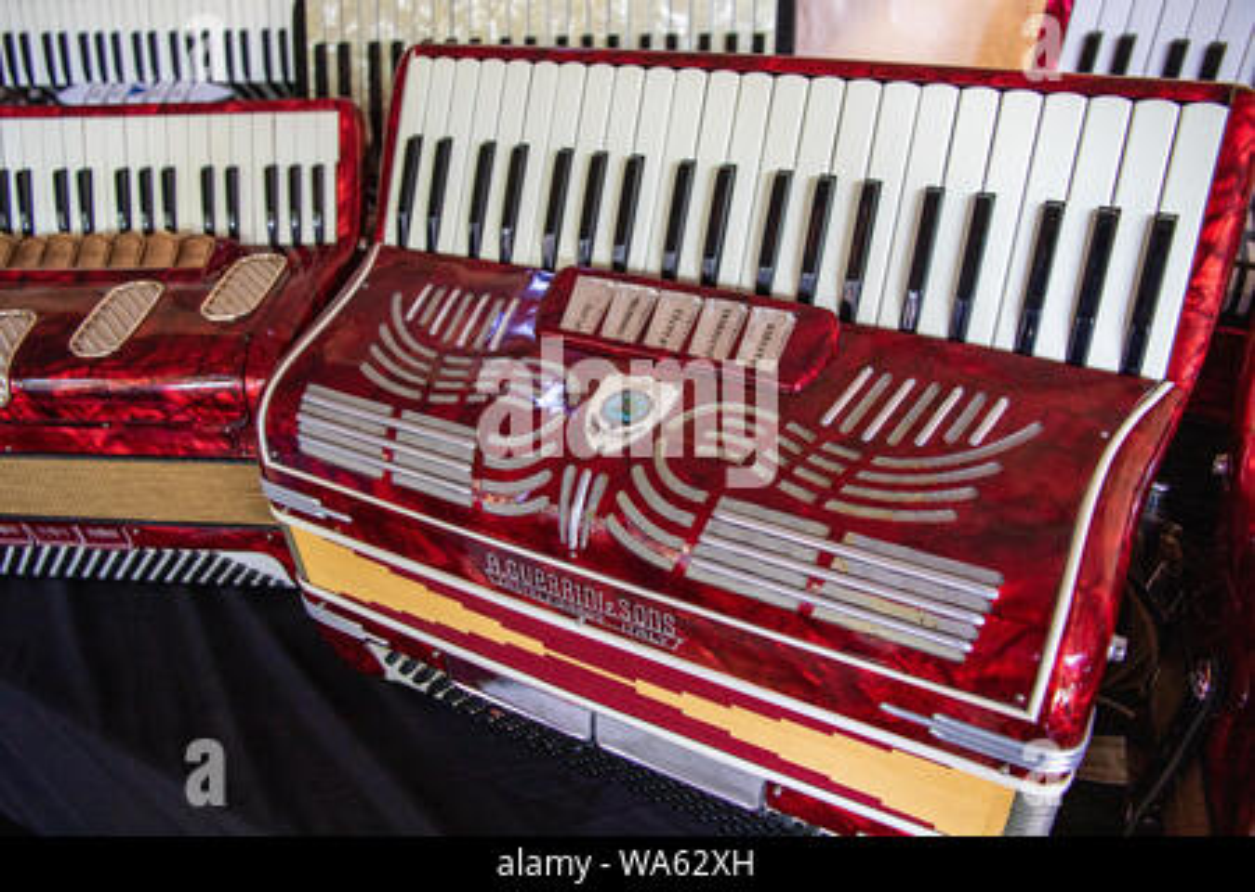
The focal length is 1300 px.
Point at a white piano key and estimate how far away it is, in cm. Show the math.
Pixel: (1189, 221)
Edge pixels: (1155, 377), (1206, 104)
Apparent size = sqrt((1206 - 1155)^2 + (377 - 104)^2) = 278 px
Physical size ≈ 13.3 cm
Distance = focal length * physical size / apparent size = 1300 * 13.3 / 278 = 62.2 cm
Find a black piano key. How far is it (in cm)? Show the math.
Pixel: (1147, 291)
Edge pixels: (1128, 372), (1167, 216)
Apparent size = sqrt((1167 - 1128)^2 + (372 - 216)^2) = 161 px
Physical size ≈ 7.8 cm
Distance = focal length * physical size / apparent size = 1300 * 7.8 / 161 = 63.0 cm
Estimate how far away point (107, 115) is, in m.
0.916
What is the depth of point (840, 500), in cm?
60.0
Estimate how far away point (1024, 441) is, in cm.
60.4
